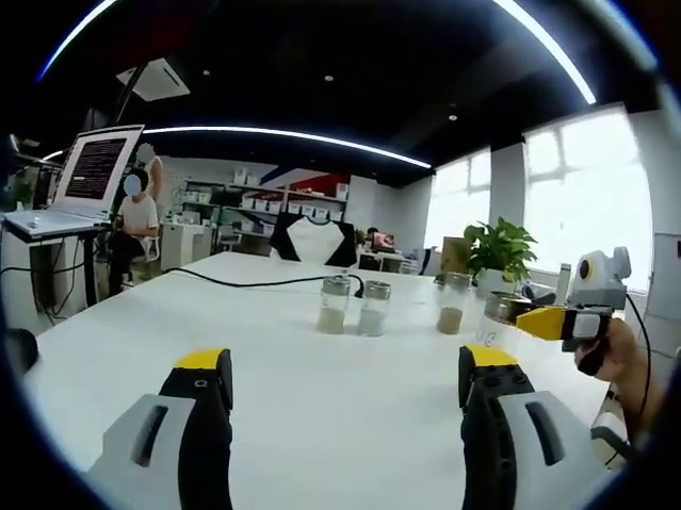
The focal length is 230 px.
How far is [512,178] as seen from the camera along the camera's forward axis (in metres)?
2.10

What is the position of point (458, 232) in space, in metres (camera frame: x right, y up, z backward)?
(1.875, 0.352, -3.205)

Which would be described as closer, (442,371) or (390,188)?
(442,371)

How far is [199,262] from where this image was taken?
2.213 feet

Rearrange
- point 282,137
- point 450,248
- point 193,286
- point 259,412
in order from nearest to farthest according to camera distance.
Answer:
point 259,412, point 193,286, point 450,248, point 282,137

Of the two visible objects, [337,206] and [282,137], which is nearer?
[282,137]

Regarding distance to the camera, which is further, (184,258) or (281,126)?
(281,126)

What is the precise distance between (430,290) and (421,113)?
2602 millimetres

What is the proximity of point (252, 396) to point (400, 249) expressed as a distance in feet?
16.71

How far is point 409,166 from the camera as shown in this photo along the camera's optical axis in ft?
14.61

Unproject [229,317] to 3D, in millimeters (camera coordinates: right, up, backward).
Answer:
(-182, -103, -327)

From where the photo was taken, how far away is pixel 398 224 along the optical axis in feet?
17.47

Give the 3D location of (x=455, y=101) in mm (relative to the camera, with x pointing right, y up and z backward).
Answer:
(1334, 1800, -1918)

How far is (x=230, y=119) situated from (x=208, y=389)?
424.9cm

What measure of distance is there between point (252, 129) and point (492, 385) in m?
4.14

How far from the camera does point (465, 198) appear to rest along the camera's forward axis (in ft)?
10.24

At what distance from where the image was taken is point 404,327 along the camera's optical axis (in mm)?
416

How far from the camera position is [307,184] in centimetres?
504.4

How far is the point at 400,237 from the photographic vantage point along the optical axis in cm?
511.7

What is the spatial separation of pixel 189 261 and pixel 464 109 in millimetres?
4346

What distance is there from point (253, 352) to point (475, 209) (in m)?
3.46

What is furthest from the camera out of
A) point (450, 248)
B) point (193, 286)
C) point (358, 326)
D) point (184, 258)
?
point (184, 258)

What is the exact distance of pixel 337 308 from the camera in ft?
1.14
